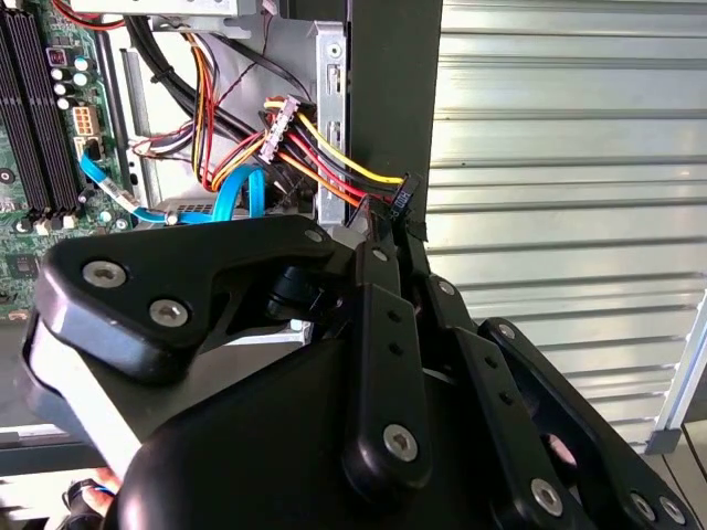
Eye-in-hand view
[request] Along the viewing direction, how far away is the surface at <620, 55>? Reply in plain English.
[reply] In this image, the depth of the surface at <620, 55> is roughly 36.4 cm.
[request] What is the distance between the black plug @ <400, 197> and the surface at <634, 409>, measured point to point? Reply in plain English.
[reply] The actual distance between the black plug @ <400, 197> and the surface at <634, 409> is close to 52.9 cm.
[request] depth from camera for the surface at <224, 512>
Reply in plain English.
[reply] Looking through the camera, the surface at <224, 512> is about 5.3 cm away.
